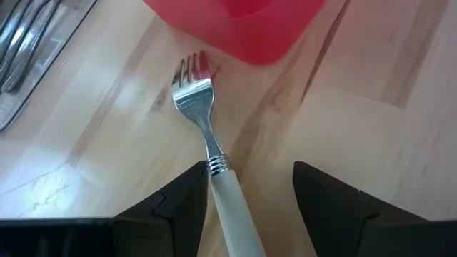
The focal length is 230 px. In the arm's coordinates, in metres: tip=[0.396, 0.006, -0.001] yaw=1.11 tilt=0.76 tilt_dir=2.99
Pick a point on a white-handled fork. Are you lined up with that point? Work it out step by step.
White-handled fork: at (207, 143)
Going straight down, the gripper lands at: (254, 173)
Offset right in the image ≈ -0.024 m
Offset up in the image ≈ 0.017 m
Image right, in the arm's axes = (cos(yaw), sin(yaw)) = (cos(1.11), sin(1.11)) = (0.445, 0.896)
Image up, in the arm's axes = (-sin(yaw), cos(yaw)) = (-0.896, 0.445)
Move = offset right * image right + offset up * image up = -0.024 * (0.445, 0.896) + 0.017 * (-0.896, 0.445) = (-0.026, -0.014) m
Target = tip + move = (0.396, 0.006) + (-0.026, -0.014) = (0.370, -0.008) m
Length of the move = sqrt((-0.026)^2 + (-0.014)^2) = 0.030 m
Lined up (within 0.02 m)? 0.030 >= 0.02, so no
